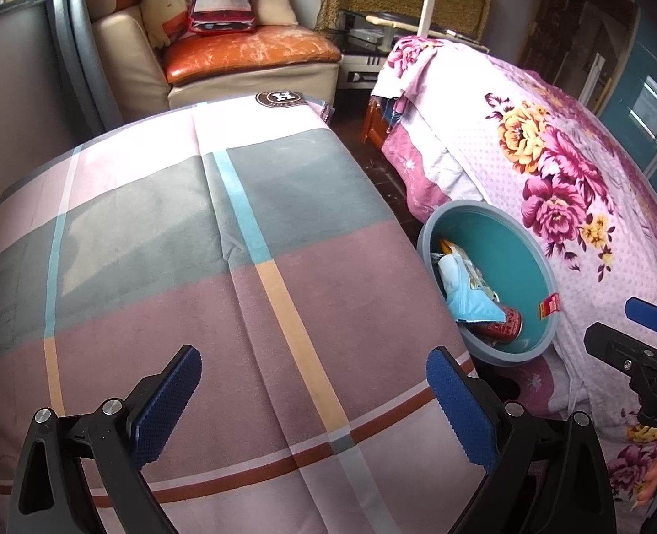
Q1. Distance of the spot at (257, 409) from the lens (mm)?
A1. 157 mm

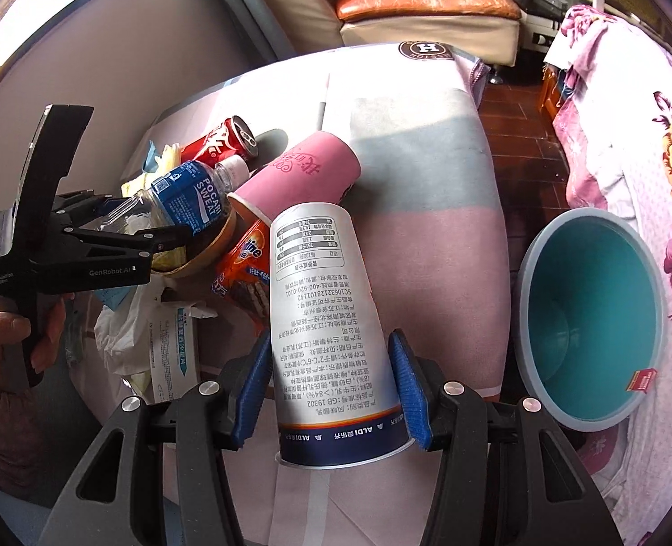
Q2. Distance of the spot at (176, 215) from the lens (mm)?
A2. 191 mm

